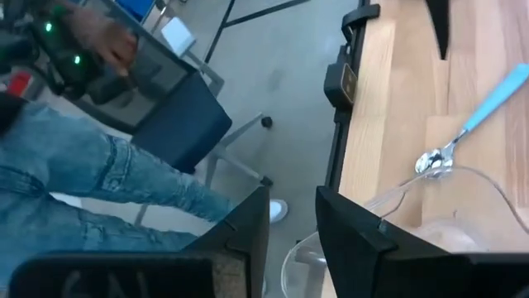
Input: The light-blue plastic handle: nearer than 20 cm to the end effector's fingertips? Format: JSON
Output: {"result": false}
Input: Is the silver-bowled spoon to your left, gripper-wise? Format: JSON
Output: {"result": false}
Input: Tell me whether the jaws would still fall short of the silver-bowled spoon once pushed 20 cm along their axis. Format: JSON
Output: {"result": false}
